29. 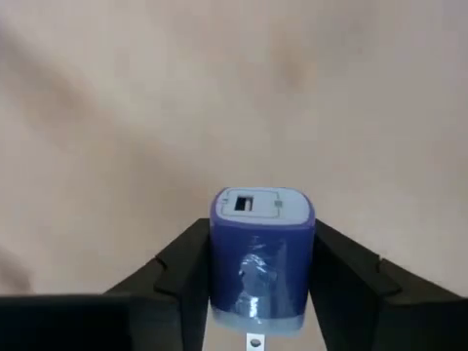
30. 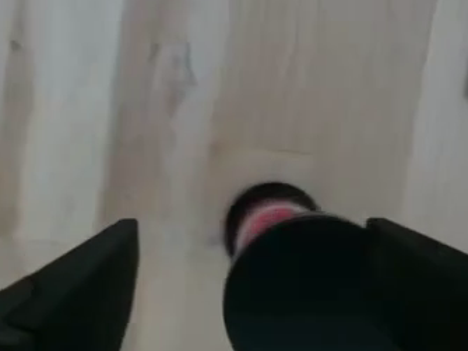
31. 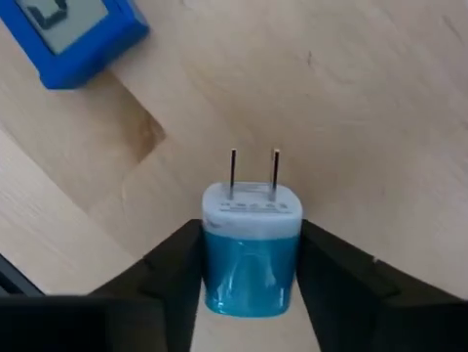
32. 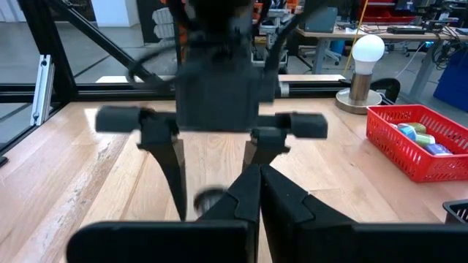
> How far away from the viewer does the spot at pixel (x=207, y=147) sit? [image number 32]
0.401m
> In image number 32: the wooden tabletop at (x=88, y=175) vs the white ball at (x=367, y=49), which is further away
the white ball
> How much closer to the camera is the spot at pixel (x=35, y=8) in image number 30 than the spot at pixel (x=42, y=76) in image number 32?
0.284m
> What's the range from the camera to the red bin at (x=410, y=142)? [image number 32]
0.330m
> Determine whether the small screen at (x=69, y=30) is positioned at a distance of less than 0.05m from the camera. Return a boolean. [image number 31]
false
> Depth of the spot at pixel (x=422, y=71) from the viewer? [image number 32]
2.480m
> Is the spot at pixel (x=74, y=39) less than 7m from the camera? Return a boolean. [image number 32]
true
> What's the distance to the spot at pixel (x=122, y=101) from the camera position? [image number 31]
0.104m
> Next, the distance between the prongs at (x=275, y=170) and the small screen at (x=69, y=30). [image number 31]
0.074m
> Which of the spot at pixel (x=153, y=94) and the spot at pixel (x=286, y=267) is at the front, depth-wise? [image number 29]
the spot at pixel (x=286, y=267)
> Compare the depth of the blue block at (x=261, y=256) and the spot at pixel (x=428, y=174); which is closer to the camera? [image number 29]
the blue block at (x=261, y=256)
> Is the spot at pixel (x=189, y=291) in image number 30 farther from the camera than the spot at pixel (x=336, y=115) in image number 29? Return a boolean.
true
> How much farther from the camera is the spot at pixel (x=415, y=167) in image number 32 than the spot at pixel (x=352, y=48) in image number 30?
0.122m
